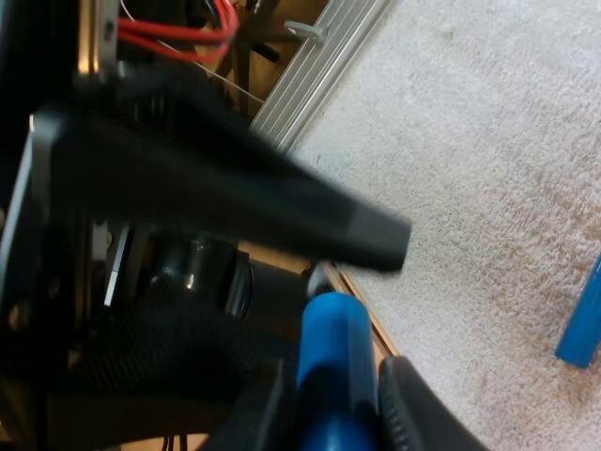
The picture puts the spot at pixel <403, 352> at a depth of 406 mm.
The picture puts the spot at pixel <579, 375> at a depth of 311 mm.
The picture puts the spot at pixel <481, 415> at a depth of 349 mm.
